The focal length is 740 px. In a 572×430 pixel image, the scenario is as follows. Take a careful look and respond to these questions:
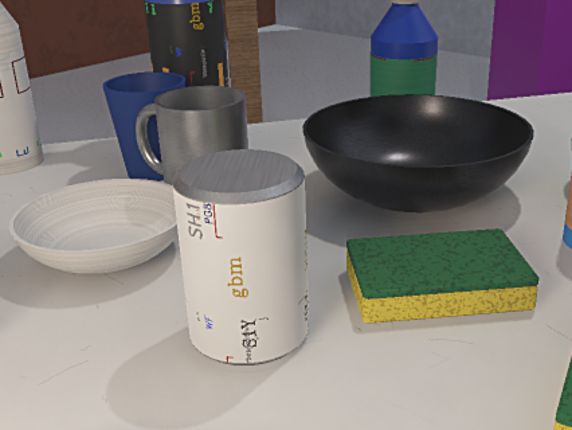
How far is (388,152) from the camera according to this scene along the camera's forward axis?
0.703 meters

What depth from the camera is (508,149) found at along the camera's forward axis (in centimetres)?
64.3

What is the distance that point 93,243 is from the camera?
1.885 feet

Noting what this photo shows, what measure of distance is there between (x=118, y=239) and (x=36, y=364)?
0.508 feet

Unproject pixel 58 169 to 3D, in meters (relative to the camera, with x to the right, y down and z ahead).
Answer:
(-0.223, -0.044, 0.733)

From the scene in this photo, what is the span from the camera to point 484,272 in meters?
0.470

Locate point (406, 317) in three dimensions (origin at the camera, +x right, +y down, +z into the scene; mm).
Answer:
(76, 65, 464)

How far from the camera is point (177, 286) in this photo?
518 mm

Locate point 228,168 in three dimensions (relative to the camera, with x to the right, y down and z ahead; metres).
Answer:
(-0.032, -0.026, 0.416)

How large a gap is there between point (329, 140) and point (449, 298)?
25.7cm

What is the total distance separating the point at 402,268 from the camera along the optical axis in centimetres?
47.9

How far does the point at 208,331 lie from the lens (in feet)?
1.390

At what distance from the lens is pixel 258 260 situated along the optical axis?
0.399 m

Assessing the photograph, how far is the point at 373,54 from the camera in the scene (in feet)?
2.405
